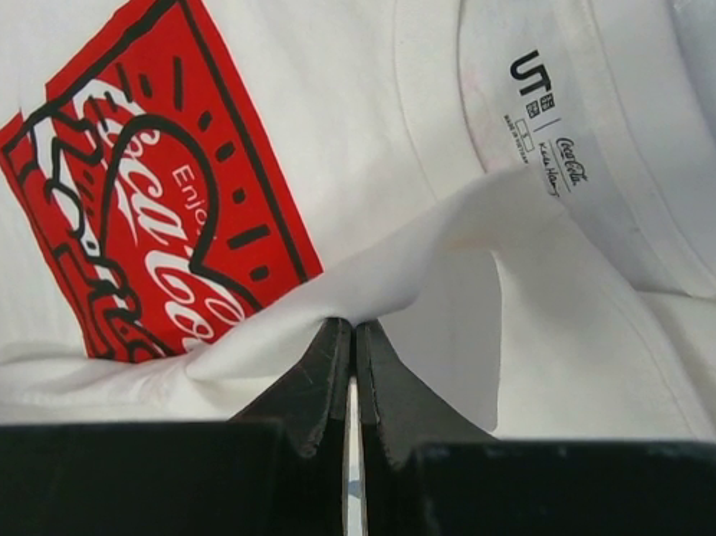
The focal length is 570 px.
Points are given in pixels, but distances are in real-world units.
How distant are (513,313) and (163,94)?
20.2 cm

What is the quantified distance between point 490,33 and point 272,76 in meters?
0.099

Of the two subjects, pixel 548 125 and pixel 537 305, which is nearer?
pixel 548 125

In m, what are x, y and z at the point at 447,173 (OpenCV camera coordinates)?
(0.034, -0.036, 0.216)

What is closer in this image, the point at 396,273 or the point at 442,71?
the point at 396,273

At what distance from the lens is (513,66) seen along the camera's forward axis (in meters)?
0.188

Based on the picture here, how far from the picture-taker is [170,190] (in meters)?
0.308

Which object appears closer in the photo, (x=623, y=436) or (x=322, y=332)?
(x=623, y=436)

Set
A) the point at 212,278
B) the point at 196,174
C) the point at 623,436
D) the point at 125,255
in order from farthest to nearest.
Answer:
the point at 125,255 > the point at 212,278 > the point at 196,174 > the point at 623,436

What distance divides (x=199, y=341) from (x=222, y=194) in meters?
0.105

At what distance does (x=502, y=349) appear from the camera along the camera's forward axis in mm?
234

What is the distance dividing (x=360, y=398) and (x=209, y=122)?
21.7cm

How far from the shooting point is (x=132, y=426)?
0.034 meters

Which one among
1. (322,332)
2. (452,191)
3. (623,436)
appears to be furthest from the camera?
(452,191)

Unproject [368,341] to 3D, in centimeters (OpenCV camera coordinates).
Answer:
(0.2, 1.5, 11.8)

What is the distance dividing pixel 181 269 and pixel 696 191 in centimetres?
26.1

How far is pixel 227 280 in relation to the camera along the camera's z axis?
1.021 feet

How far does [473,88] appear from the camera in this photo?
0.198 meters

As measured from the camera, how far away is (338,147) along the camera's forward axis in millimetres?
239

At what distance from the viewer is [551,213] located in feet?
0.655

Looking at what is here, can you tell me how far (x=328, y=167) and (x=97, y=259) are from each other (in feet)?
0.699

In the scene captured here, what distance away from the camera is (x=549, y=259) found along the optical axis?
20.7 cm

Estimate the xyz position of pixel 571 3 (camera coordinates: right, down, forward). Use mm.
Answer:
(66, -82, 172)
